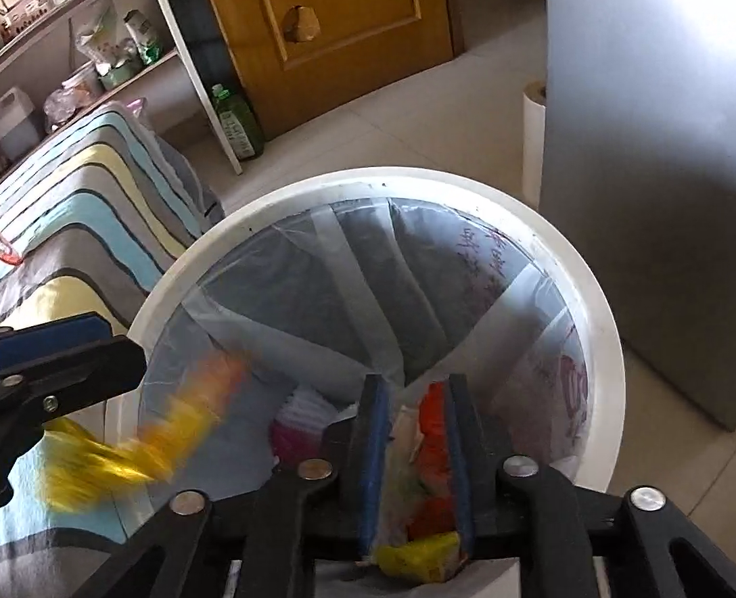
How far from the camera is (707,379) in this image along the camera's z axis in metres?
0.432

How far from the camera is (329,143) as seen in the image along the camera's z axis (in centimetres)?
115.9

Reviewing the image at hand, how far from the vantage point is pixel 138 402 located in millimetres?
191

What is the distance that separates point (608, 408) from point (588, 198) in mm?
458

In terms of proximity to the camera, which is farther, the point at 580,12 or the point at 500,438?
the point at 580,12

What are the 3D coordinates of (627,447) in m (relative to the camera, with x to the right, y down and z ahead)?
(0.373, 0.224, 0.497)

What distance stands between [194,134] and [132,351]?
1.417m

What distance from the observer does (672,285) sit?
0.422m

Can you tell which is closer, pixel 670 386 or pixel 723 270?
pixel 723 270

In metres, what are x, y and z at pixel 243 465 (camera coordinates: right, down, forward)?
(-0.082, 0.107, 0.246)

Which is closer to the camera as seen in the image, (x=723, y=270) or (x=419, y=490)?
(x=419, y=490)

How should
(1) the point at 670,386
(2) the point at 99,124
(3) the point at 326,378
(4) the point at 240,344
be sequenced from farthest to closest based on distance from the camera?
(1) the point at 670,386
(2) the point at 99,124
(3) the point at 326,378
(4) the point at 240,344

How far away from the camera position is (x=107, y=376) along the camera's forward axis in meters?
0.112

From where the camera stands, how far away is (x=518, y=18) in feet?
5.353

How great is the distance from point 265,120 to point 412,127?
465 millimetres

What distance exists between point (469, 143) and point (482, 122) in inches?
4.81

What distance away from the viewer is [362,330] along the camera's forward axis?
1.066 feet

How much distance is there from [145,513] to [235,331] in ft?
0.441

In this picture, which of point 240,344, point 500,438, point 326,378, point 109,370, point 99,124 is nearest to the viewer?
point 500,438

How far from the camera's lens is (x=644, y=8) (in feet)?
0.830

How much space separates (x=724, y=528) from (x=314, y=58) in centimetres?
149.9

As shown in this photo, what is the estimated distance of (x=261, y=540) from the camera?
6.1 centimetres

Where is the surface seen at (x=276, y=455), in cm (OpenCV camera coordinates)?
(-6.7, 11.1, 27.7)
